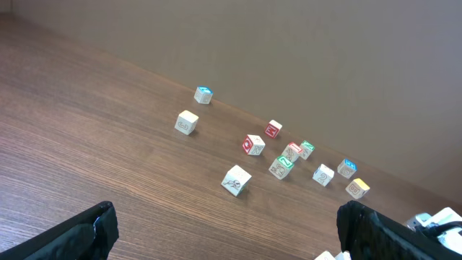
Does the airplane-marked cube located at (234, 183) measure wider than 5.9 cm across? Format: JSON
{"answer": false}
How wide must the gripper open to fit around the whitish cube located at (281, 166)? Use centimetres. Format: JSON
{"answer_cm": 3.4}
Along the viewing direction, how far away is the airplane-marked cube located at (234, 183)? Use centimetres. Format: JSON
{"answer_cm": 35.2}
